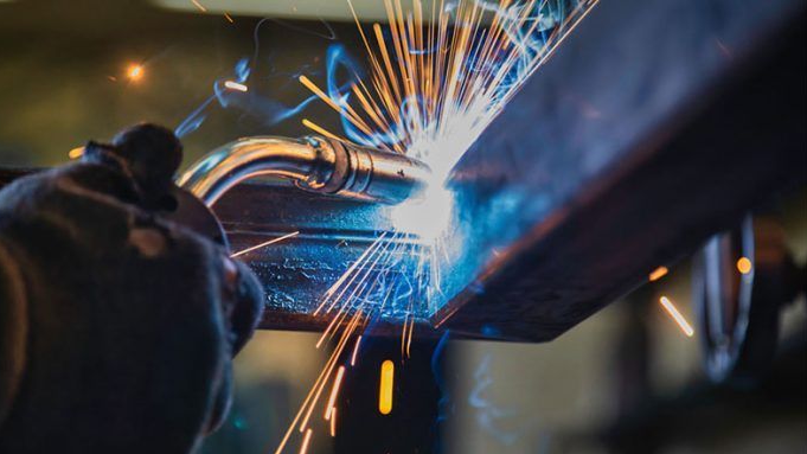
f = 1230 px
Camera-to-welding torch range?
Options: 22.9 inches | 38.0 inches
22.9 inches
